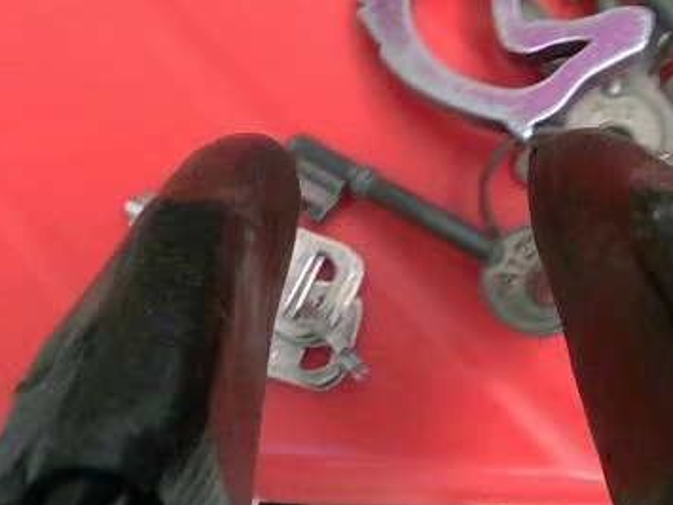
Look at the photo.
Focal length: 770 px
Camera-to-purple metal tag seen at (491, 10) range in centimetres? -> 15
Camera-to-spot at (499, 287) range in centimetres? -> 12
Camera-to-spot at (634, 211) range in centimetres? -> 7
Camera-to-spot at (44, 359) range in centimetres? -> 6
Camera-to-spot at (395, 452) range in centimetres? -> 12
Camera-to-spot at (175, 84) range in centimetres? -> 15
